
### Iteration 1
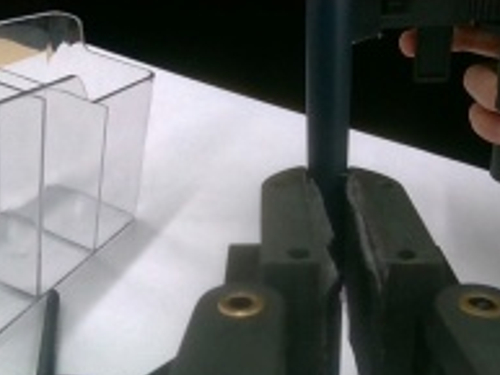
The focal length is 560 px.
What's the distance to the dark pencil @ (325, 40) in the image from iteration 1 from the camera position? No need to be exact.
9 cm
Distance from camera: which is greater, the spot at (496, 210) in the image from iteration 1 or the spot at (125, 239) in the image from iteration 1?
The spot at (496, 210) in the image from iteration 1

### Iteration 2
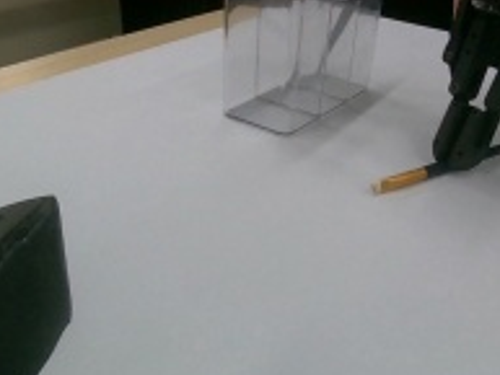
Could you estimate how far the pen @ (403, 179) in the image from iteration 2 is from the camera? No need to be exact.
33 cm
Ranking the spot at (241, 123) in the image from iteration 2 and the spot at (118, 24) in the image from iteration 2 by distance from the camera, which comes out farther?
The spot at (118, 24) in the image from iteration 2
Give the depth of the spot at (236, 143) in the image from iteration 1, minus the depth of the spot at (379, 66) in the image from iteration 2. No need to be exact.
-10 cm
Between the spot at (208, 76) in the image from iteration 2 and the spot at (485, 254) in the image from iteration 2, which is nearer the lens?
The spot at (485, 254) in the image from iteration 2
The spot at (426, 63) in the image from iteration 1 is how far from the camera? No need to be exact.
27 cm
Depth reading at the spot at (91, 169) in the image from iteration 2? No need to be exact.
34 cm
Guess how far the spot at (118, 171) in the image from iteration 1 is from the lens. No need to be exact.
27 cm
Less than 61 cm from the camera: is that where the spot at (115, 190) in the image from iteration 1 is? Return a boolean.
True
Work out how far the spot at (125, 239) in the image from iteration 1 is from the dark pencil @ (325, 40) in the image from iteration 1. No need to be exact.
23 cm
